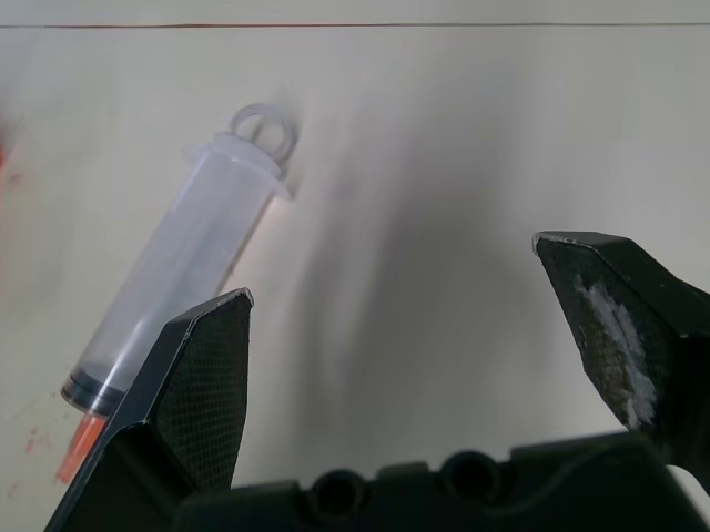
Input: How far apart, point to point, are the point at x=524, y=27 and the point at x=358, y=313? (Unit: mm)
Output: 174 mm
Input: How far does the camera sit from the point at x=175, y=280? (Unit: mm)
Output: 195 mm
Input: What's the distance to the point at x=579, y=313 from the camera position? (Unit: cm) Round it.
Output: 8 cm
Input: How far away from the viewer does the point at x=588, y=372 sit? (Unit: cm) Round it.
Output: 8 cm
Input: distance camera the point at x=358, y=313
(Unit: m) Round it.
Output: 0.18 m
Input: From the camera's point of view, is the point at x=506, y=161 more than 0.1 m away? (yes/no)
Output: yes
